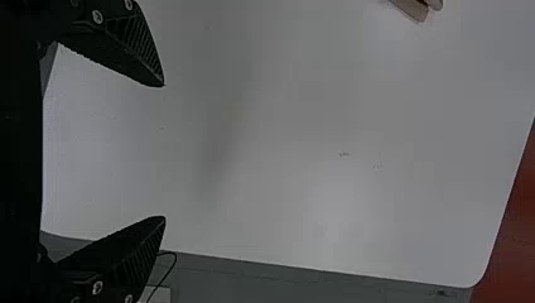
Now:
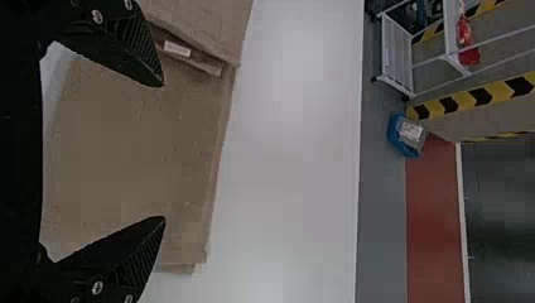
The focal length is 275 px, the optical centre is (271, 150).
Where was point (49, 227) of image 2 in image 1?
out of view
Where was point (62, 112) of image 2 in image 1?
out of view
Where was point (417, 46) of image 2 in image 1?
out of view
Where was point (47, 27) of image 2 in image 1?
on the gripper
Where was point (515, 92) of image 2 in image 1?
out of view
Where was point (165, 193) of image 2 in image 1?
out of view
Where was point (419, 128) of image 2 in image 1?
out of view
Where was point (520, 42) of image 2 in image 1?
out of view
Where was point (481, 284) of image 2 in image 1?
out of view
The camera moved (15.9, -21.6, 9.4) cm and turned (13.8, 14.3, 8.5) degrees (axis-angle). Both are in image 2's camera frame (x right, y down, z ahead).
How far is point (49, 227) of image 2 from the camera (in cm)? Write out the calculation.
Same point in image 1: out of view, so can't triangulate
Estimated depth: about 23.1 cm
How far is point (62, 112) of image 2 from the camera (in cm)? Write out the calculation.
Same point in image 1: out of view, so can't triangulate
Estimated depth: about 24.7 cm
